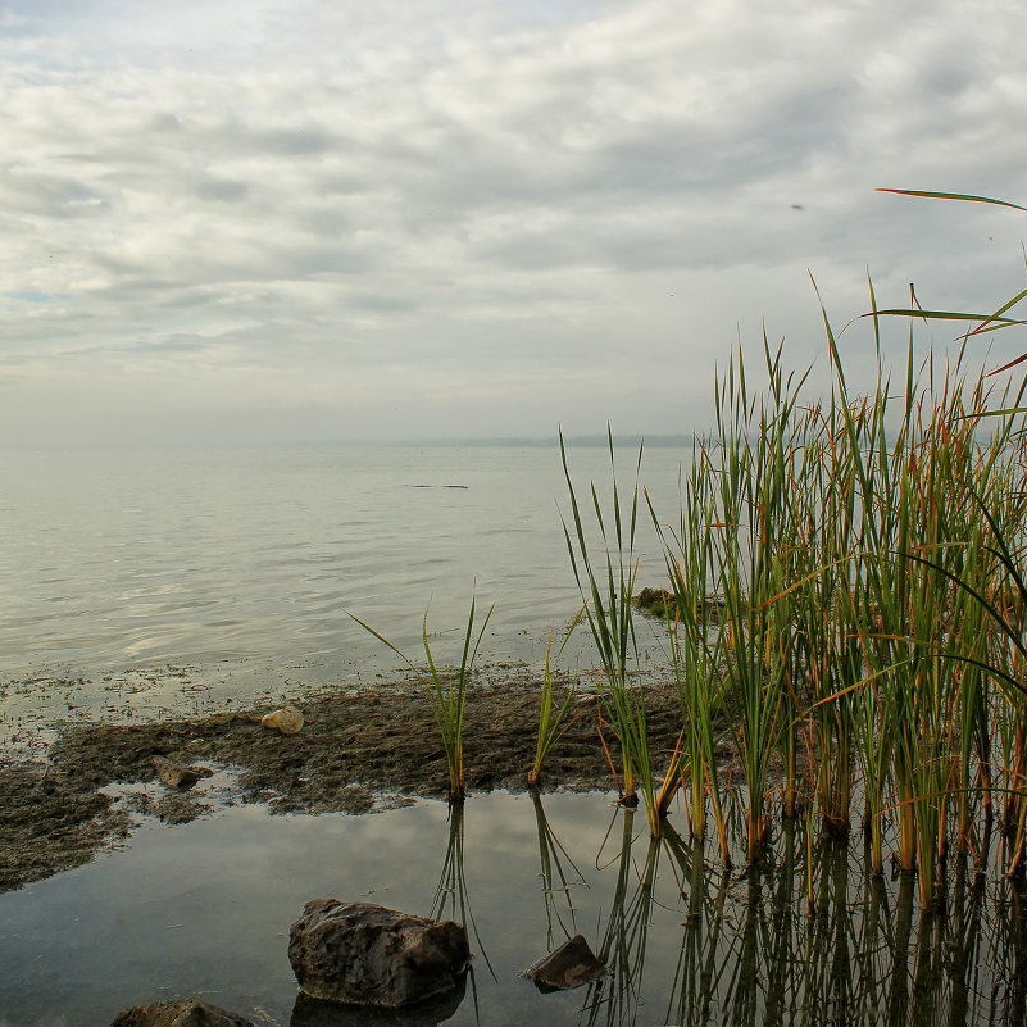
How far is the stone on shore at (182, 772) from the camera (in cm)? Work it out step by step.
Opposite edges: (150, 760), (207, 776)
Physical span ≈ 29.0 cm
Span in pixels = √((207 - 150)² + (776 - 760)²) = 59 px
Focal length ≈ 990 px
Distance = focal length × physical span / span in pixels = 990 × 29.0 / 59 = 486.6 cm
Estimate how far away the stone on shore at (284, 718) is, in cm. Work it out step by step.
Opposite edges: (263, 716), (302, 728)
Physical span ≈ 23.8 cm
Span in pixels = √((302 - 263)² + (728 - 716)²) = 41 px
Distance = focal length × physical span / span in pixels = 990 × 23.8 / 41 = 574.7 cm
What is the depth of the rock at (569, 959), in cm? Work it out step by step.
Opposite edges: (524, 976), (584, 936)
Physical span ≈ 22.9 cm
Span in pixels = √((584 - 524)² + (976 - 936)²) = 72 px
Distance = focal length × physical span / span in pixels = 990 × 22.9 / 72 = 314.9 cm
